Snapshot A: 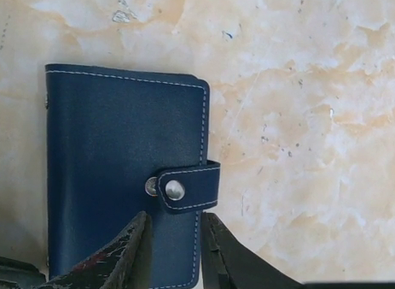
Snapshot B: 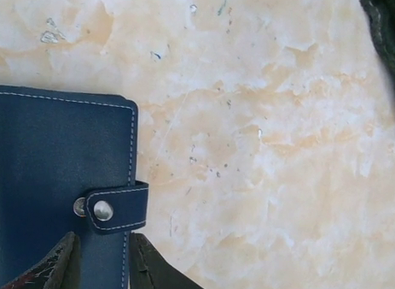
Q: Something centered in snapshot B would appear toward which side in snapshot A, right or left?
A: right
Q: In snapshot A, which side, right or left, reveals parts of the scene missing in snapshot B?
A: left
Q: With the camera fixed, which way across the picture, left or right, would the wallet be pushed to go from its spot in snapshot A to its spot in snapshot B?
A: left
